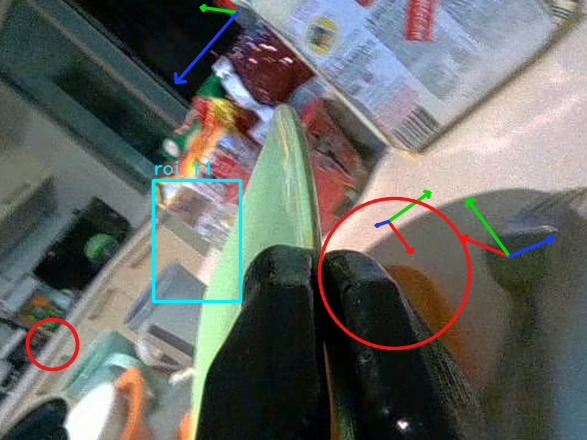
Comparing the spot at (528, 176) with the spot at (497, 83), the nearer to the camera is the spot at (528, 176).
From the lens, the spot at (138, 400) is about 13.9 inches away.
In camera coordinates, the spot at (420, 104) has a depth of 14.0 inches.
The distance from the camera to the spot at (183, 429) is 14.2 inches.
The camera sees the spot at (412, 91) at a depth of 13.8 inches.
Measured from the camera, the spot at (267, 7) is 13.4 inches away.
